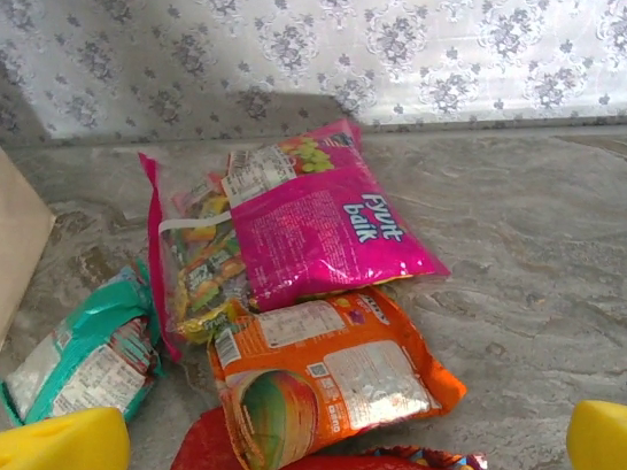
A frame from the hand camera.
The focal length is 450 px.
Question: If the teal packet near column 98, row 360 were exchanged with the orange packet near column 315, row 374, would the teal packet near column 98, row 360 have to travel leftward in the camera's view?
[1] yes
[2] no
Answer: 2

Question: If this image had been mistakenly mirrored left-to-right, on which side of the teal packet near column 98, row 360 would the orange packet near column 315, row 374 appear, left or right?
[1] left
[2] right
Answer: 1

